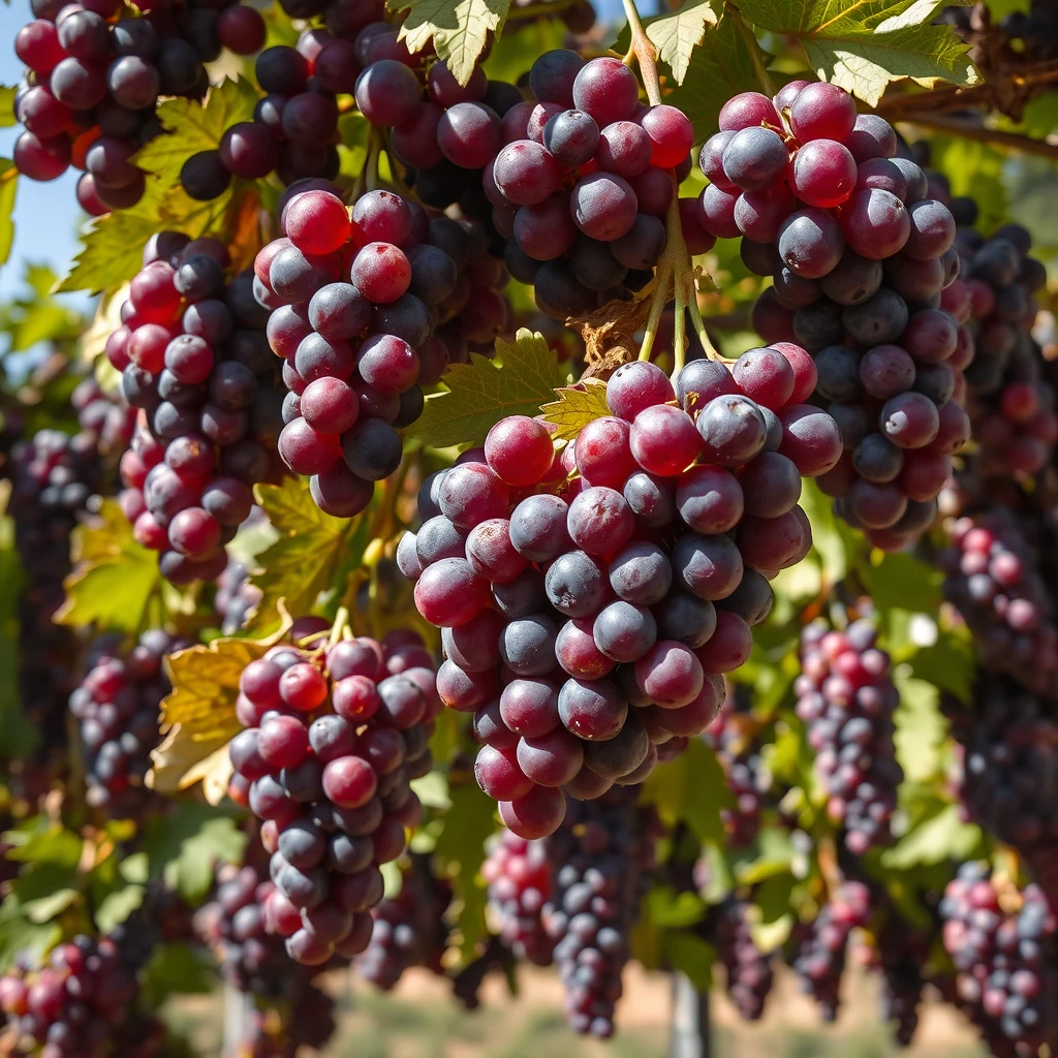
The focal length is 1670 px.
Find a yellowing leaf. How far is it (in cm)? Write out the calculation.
Pixel: (201, 714)
Edge pixels: (174, 792), (226, 641)
Size in pixels = √((226 - 174)² + (792 - 641)²) = 160 px
Real size ≈ 6.0 cm
Depth = focal length · real size / size in pixels = 1670 · 6.0 / 160 = 62.6 cm
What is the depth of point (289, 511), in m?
0.62
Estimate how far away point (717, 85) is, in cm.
57.7
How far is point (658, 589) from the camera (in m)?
0.46
